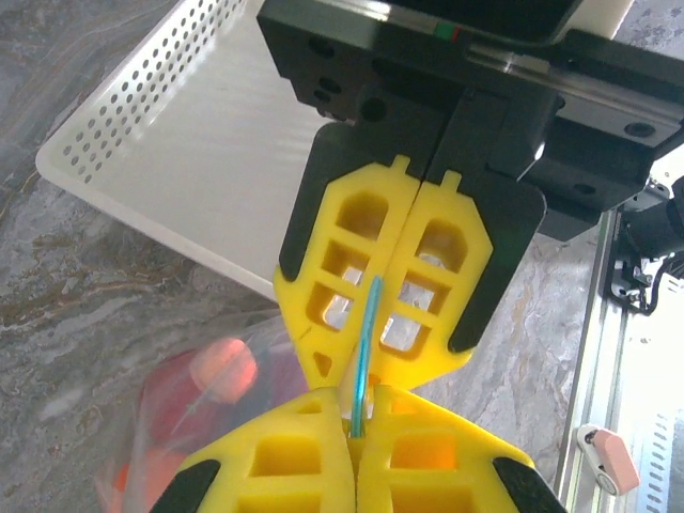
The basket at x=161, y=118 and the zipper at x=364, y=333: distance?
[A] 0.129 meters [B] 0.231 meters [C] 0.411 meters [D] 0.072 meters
[C] 0.411 meters
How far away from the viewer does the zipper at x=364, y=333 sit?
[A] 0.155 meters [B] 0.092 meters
[B] 0.092 meters
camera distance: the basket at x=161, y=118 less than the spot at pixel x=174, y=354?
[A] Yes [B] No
[B] No
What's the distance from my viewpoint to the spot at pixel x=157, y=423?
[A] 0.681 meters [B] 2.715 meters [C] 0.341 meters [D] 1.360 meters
[C] 0.341 meters
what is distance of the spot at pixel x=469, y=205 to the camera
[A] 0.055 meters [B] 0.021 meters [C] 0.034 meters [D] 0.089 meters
[D] 0.089 meters
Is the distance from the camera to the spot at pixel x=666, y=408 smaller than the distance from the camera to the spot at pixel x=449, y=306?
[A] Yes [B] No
[B] No
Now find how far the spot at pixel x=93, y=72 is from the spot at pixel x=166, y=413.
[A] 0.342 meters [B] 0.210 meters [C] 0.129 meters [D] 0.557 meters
[A] 0.342 meters
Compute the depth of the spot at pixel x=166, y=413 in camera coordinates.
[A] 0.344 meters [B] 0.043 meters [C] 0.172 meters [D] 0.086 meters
[A] 0.344 meters
